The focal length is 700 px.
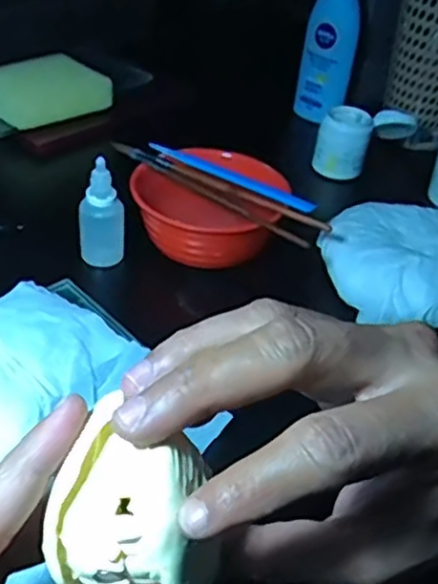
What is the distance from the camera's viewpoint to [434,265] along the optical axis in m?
0.466

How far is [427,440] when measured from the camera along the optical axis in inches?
7.85

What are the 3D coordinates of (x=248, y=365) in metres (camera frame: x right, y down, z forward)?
(0.008, 0.021, 0.199)

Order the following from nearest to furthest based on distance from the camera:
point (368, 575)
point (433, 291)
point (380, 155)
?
1. point (368, 575)
2. point (433, 291)
3. point (380, 155)

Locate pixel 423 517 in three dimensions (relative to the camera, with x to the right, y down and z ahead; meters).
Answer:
(0.066, 0.072, 0.222)

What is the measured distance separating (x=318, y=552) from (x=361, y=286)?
0.879 ft

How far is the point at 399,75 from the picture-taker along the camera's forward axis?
2.208ft

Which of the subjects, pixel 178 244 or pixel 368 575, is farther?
pixel 178 244

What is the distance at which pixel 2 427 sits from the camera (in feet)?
1.143

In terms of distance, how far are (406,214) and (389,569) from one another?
0.342 meters

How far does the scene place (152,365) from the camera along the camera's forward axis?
216 millimetres

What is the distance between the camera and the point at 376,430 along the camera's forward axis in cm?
19.2

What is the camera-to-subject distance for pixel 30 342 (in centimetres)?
39.7

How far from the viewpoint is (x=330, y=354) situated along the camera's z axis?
0.205 metres

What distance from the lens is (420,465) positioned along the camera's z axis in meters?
0.205

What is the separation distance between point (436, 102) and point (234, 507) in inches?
22.11

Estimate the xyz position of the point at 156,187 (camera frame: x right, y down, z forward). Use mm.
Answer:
(-44, -73, 503)

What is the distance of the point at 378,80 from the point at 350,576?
0.569m

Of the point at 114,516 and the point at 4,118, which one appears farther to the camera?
the point at 4,118

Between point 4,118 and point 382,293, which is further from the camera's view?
point 4,118

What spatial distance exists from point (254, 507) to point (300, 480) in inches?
0.58

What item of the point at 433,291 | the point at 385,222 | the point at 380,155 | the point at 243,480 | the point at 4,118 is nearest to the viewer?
the point at 243,480

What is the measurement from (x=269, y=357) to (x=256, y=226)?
0.269 metres
